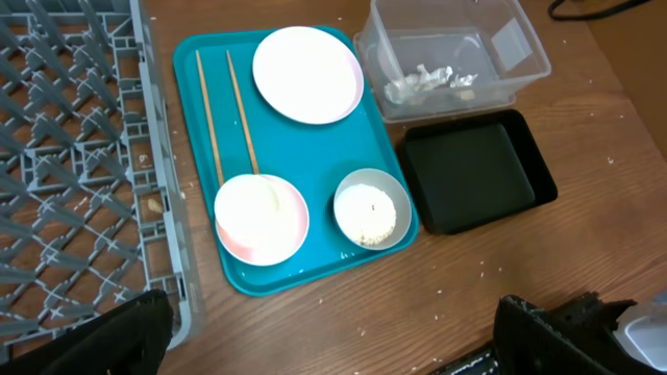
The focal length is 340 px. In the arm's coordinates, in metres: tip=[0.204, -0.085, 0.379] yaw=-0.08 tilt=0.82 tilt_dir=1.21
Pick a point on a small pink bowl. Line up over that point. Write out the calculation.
Small pink bowl: pixel (283, 244)
Where the gripper would land: (248, 302)
Error right in the picture: about 0.036 m
Error up in the picture: about 0.073 m
Picture right, in the arm's axes = (cos(yaw), sin(yaw)) = (cos(-0.08), sin(-0.08)) = (0.997, -0.080)
Picture up, in the arm's axes = (-sin(yaw), cos(yaw)) = (0.080, 0.997)
Move = error right * picture right + error up * picture up = 0.036 * (0.997, -0.080) + 0.073 * (0.080, 0.997) = (0.042, 0.070) m
Target = tip + move = (0.204, -0.085) + (0.042, 0.070) = (0.246, -0.015) m
Distance to move = sqrt(0.042^2 + 0.070^2) = 0.082 m
Lined up already (within 0.02 m)? 0.082 >= 0.02, so no
